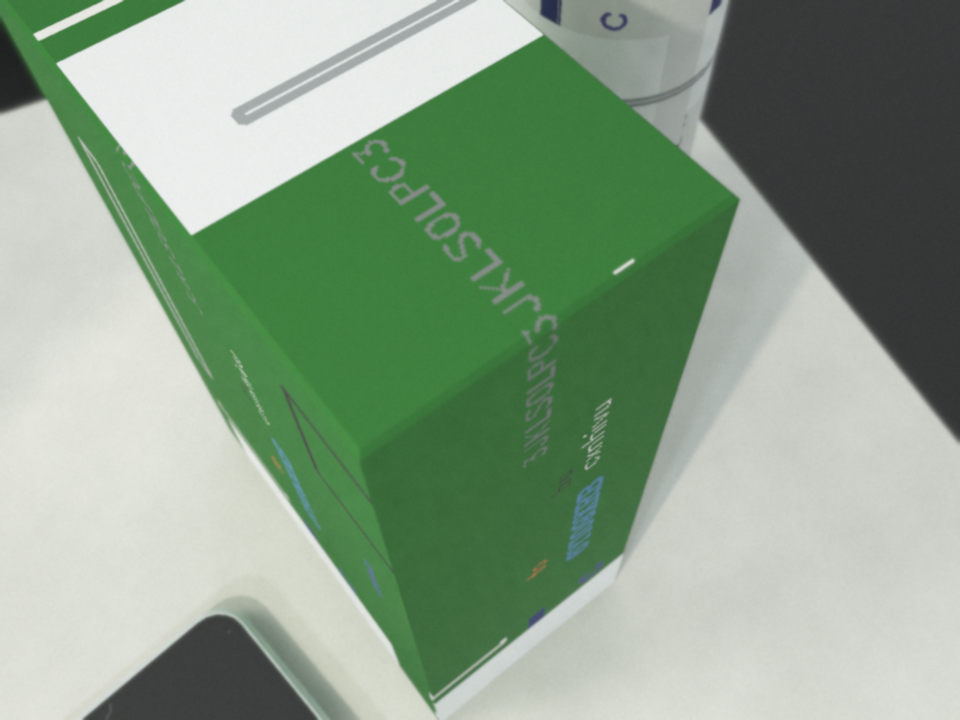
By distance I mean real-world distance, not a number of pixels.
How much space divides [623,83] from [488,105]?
107mm

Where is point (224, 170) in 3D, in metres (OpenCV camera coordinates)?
(-0.033, -0.024, 0.124)

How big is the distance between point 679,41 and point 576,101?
0.338 feet

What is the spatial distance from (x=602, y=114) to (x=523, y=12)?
0.360 ft

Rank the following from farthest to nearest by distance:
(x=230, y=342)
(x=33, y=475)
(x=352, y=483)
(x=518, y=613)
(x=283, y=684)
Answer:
(x=33, y=475) > (x=283, y=684) > (x=518, y=613) > (x=230, y=342) > (x=352, y=483)

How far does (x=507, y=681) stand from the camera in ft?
0.809

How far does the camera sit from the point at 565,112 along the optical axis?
12.8 cm

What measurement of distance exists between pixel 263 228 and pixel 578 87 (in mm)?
46

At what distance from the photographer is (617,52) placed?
218 mm

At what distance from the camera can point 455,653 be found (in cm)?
19.8

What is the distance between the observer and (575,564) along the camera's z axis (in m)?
0.211

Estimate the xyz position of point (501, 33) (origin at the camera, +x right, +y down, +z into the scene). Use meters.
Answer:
(0.003, -0.046, 0.136)

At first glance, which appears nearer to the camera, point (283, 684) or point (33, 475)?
point (283, 684)

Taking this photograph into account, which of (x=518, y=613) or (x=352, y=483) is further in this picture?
(x=518, y=613)

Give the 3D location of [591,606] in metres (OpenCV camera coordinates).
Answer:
(0.030, 0.065, 0.256)

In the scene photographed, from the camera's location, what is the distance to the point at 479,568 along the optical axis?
164 mm

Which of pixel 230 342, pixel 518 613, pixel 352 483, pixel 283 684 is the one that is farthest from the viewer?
pixel 283 684

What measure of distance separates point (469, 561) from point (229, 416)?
0.366 ft

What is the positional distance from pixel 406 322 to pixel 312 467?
0.045 m

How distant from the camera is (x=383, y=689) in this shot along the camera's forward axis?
9.69 inches

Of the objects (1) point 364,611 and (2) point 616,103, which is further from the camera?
(1) point 364,611

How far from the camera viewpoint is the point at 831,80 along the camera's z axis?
132.4cm

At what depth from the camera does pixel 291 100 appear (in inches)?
5.12
